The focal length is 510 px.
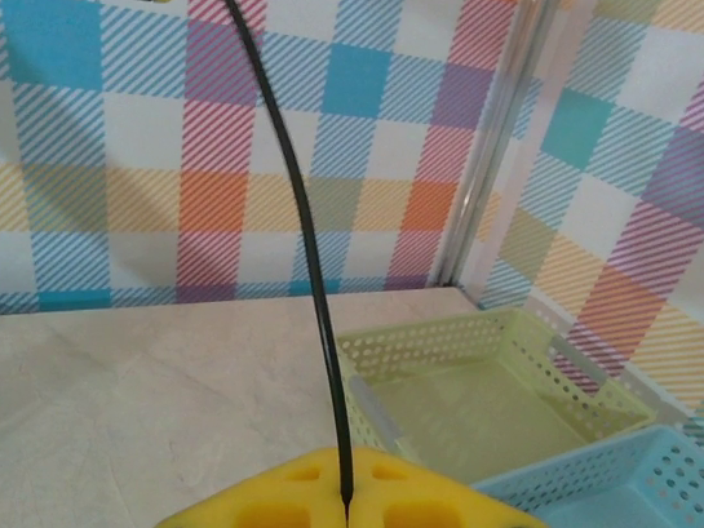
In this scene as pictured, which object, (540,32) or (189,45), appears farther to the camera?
(540,32)

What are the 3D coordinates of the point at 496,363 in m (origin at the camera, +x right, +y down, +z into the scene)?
(0.194, 0.134, 0.680)

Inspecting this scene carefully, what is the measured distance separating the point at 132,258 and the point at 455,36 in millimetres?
528

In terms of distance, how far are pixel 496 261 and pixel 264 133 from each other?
1.362ft

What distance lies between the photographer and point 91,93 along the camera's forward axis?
1.814ft

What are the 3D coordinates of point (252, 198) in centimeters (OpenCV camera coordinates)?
(-13.6, -9.0, 69.7)

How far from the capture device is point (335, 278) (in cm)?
83.1

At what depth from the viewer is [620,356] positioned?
62.8cm

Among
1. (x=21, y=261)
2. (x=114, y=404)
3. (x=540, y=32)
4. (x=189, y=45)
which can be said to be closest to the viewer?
(x=114, y=404)

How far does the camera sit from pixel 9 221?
0.58 m

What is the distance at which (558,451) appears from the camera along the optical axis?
558 millimetres

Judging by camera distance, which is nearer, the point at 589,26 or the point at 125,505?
the point at 125,505

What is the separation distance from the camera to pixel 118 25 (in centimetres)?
53.2

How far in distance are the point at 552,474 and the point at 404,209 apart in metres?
0.47

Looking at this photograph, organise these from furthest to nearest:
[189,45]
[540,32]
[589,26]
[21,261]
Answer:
[540,32]
[589,26]
[21,261]
[189,45]

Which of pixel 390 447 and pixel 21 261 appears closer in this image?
pixel 390 447

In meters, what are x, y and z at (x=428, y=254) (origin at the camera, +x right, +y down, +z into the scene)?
(0.133, -0.015, 0.892)

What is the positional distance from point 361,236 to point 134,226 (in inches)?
13.21

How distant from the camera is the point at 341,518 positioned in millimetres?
67

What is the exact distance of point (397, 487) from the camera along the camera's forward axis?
74 millimetres

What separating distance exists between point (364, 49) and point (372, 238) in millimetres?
285

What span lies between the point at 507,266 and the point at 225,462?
527mm

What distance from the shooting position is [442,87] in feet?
2.40
